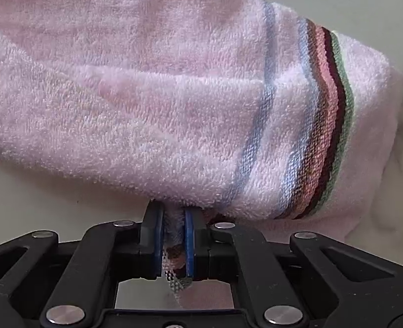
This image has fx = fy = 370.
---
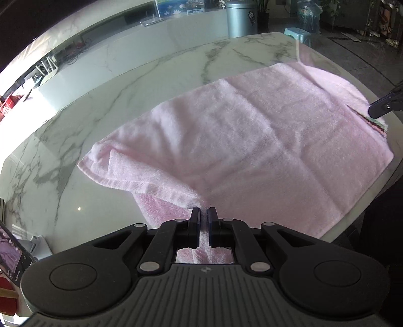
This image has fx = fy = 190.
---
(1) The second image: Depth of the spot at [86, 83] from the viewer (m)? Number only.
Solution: 1.161
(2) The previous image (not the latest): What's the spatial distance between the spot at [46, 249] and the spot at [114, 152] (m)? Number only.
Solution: 0.066
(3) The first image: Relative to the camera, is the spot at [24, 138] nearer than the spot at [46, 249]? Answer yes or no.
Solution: no
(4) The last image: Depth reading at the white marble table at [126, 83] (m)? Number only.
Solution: 0.425
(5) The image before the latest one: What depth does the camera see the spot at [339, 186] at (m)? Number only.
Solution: 0.168
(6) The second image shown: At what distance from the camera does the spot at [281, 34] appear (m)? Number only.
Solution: 0.511
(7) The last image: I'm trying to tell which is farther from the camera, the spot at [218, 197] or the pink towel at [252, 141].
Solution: pink towel at [252, 141]
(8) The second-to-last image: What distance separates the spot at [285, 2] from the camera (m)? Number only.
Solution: 0.234
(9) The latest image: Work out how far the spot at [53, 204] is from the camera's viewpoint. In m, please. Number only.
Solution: 0.263
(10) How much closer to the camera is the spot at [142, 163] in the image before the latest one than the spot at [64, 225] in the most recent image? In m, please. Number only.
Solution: 0.099
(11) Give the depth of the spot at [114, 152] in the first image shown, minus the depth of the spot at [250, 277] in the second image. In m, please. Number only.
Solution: 0.089
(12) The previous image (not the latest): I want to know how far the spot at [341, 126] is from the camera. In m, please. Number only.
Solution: 0.168
